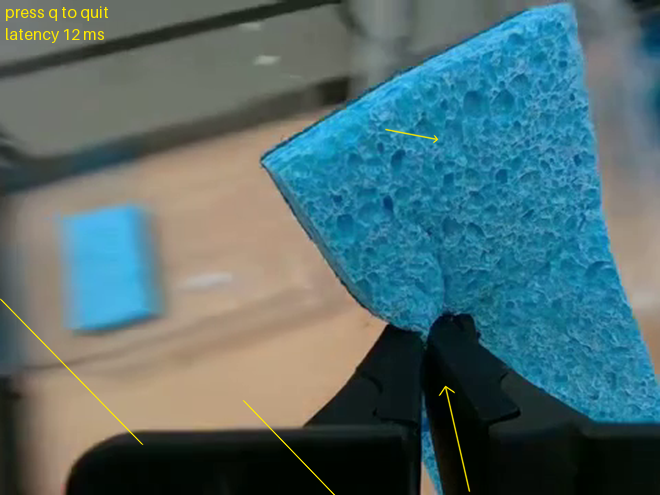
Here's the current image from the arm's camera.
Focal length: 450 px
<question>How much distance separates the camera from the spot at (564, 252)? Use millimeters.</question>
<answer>103mm</answer>
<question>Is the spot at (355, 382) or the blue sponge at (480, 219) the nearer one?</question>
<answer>The spot at (355, 382)</answer>
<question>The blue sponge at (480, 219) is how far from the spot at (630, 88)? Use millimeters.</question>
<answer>274mm</answer>
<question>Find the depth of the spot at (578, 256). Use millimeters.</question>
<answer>105mm</answer>
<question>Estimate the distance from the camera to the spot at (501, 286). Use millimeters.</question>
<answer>102mm</answer>
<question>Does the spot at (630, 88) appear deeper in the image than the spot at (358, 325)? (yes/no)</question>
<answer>No</answer>
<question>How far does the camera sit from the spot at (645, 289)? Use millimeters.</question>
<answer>380mm</answer>
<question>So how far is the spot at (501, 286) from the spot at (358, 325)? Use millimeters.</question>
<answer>281mm</answer>
